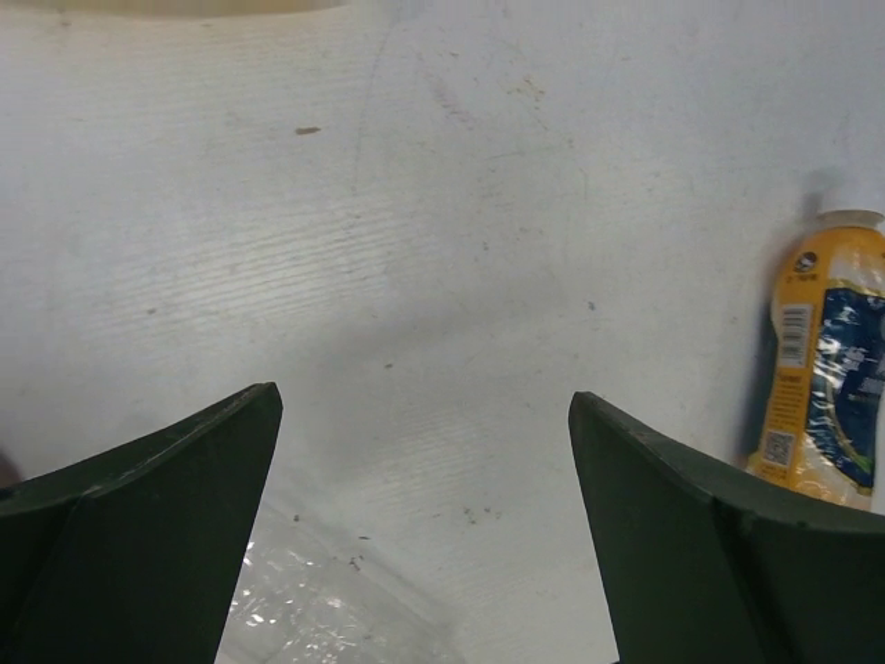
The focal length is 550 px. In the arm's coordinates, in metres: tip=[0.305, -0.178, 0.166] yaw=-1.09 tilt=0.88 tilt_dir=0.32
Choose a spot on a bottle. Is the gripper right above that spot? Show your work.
Bottle: at (816, 450)
Going straight down, the gripper lands at: (380, 363)
Gap right in the image ≈ 0.226 m
Gap up in the image ≈ -0.044 m
Image right, in the arm's axes = (cos(yaw), sin(yaw)) = (cos(-1.09), sin(-1.09)) = (0.462, -0.887)
Image up, in the arm's axes = (-sin(yaw), cos(yaw)) = (0.887, 0.462)
Move = gap right × image right + gap up × image up = 0.226 × (0.462, -0.887) + (-0.044) × (0.887, 0.462) = (0.065, -0.221) m
Target = tip + move = (0.305, -0.178) + (0.065, -0.221) = (0.370, -0.399) m
Length of the move = √(0.065² + (-0.221)²) = 0.230 m
Lined up (within 0.02 m)? 0.230 ≥ 0.02, so no
